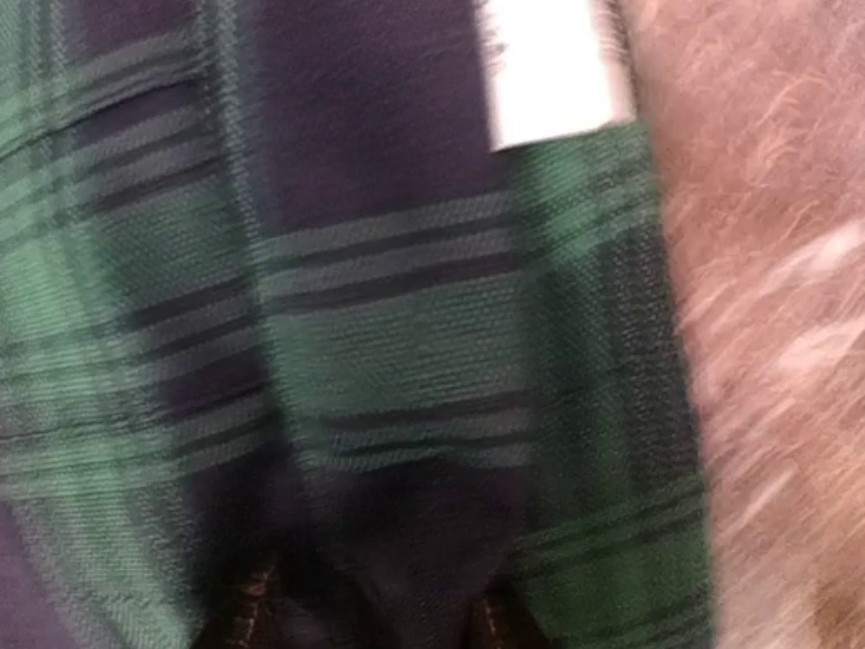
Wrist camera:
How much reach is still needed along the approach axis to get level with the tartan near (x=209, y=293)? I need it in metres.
Approximately 0.017 metres.
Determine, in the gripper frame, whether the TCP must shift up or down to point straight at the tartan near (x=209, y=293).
It's up in the gripper's frame.
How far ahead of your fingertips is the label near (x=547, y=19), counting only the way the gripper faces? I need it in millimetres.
22 millimetres in the pointing direction.
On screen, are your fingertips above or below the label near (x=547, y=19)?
The fingertips appear below the label near (x=547, y=19) in the photo.
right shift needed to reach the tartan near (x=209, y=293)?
no
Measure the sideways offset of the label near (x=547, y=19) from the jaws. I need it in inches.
1.0 inches to the right or so.
